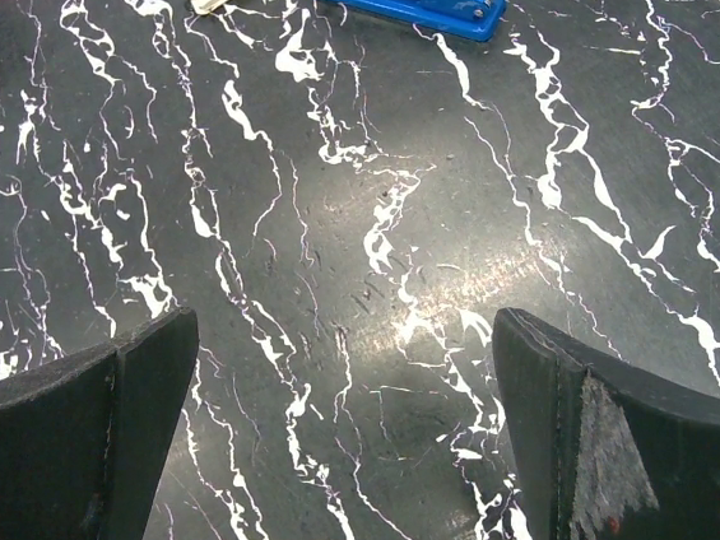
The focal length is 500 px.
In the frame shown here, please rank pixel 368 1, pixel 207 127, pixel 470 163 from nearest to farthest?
pixel 470 163 → pixel 368 1 → pixel 207 127

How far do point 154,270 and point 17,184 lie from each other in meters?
0.150

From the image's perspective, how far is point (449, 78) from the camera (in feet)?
1.030

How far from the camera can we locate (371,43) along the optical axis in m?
0.333

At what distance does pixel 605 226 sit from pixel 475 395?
0.119 meters

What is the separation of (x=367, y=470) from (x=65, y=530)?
219 millimetres

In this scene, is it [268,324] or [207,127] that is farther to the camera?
[207,127]

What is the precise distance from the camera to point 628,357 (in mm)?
260

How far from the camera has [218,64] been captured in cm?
36.1

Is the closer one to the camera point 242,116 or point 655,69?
point 655,69

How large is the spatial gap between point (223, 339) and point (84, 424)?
23.7 centimetres

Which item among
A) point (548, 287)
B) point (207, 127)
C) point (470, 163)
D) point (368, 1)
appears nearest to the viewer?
point (548, 287)

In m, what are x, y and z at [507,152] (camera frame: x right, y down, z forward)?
(0.088, -0.070, 0.296)

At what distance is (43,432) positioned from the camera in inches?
3.04

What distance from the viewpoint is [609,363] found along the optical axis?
0.097 meters

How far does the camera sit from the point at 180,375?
13.3 centimetres

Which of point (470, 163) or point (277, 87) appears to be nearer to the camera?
point (470, 163)

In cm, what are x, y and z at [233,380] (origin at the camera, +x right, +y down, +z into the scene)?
(-7.8, 6.8, 31.4)

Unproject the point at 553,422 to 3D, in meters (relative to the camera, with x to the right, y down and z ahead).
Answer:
(0.040, 0.032, 0.103)

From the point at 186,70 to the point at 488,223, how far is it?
248 millimetres

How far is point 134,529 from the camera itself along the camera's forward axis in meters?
0.108

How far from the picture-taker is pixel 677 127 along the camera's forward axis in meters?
0.274

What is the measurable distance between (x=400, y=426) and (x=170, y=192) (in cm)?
22.1
